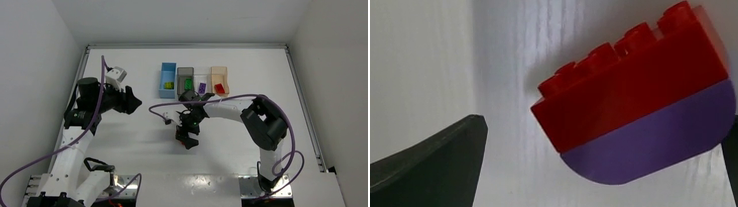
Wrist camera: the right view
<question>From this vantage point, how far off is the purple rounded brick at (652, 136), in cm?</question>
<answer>~12 centimetres</answer>
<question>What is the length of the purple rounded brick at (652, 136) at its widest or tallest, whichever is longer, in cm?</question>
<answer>~6 centimetres</answer>
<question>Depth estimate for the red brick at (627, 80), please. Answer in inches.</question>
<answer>~5 inches</answer>
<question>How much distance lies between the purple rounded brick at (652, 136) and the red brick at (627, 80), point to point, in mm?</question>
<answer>~20 millimetres</answer>
